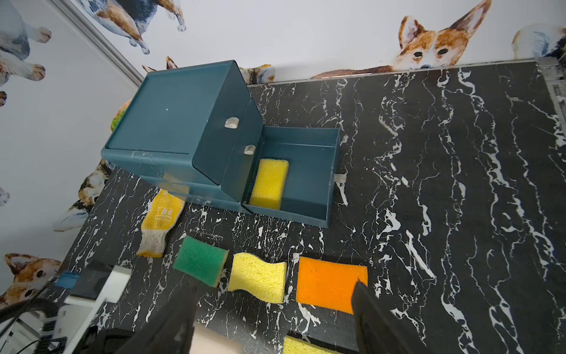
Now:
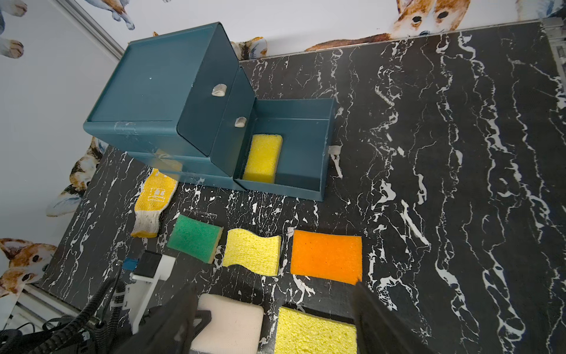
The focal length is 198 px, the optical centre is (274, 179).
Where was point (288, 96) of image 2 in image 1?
[294, 122]
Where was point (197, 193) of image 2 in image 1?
[204, 214]
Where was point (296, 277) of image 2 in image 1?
[301, 305]
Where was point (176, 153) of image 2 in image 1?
[188, 180]
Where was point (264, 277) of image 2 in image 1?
[269, 304]
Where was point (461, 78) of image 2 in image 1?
[462, 112]
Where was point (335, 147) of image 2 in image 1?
[340, 175]
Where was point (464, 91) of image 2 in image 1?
[465, 125]
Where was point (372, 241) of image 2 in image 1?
[377, 271]
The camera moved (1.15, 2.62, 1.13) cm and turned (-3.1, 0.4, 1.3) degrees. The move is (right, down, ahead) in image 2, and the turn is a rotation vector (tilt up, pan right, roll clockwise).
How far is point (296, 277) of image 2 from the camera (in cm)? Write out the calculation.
Same point in image 1: (301, 305)
Lens distortion: small, but non-square pixels can throw off triangulation
Depth by eye ≈ 35.5 cm
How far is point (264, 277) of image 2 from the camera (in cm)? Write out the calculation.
Same point in image 1: (269, 304)
Lens distortion: small, but non-square pixels can throw off triangulation
Depth by eye ≈ 37.2 cm
